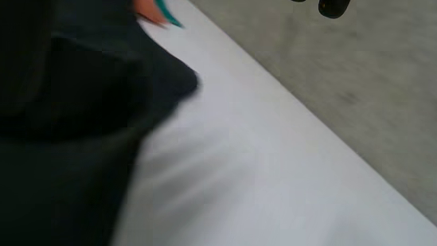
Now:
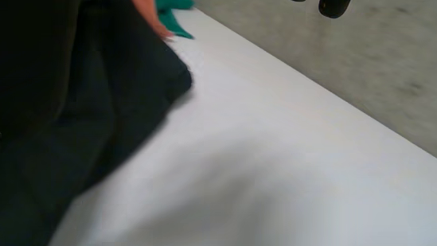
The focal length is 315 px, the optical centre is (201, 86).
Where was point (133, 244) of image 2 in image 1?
[162, 195]
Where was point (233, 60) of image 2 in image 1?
[215, 52]
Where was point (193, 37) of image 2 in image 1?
[184, 27]
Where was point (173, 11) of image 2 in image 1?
out of view
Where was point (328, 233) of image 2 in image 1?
[282, 199]
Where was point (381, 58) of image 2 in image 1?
[332, 70]
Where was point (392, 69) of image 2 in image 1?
[339, 80]
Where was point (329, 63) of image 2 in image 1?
[291, 66]
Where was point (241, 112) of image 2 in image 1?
[224, 102]
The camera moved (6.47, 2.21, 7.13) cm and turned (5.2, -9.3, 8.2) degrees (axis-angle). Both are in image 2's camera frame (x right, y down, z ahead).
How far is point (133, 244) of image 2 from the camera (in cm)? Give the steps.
Match in image 1: (162, 195)
Lens distortion: small
Without the rotation = (162, 195) rotated by (-5.2, 9.3, -8.2) degrees = (231, 229)
Parallax in x = 231 − 133 = 98 px
Pixels from centre = 231 − 201 = 30 px
Depth = (focal length × move right − pixels from centre × move ahead) ÷ parallax = (315 × 6.47 − 30 × 7.13) ÷ 98 = (2038.05 − 213.9) ÷ 98 = 1824.15 ÷ 98 = 18.6 cm
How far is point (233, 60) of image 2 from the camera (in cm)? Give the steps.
Match in image 1: (215, 52)
Lens distortion: small
Without the rotation = (215, 52) rotated by (-5.2, 9.3, -8.2) degrees = (264, 75)
Parallax in x = 264 − 233 = 31 px
Pixels from centre = 264 − 201 = 63 px
Depth = (focal length × move right − pixels from centre × move ahead) ÷ parallax = (315 × 6.47 − 63 × 7.13) ÷ 31 = (2038.05 − 449.19) ÷ 31 = 1588.86 ÷ 31 = 51.3 cm
